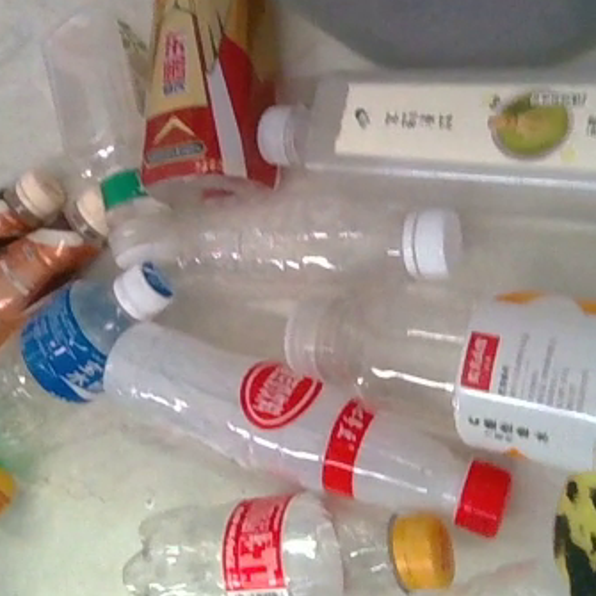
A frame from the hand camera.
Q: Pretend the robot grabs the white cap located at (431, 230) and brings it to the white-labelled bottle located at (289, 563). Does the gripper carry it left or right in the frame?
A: Left.
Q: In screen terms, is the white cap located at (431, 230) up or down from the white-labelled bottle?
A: Up.
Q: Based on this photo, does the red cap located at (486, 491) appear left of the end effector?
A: No.
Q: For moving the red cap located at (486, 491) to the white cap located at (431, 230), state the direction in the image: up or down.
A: Up.
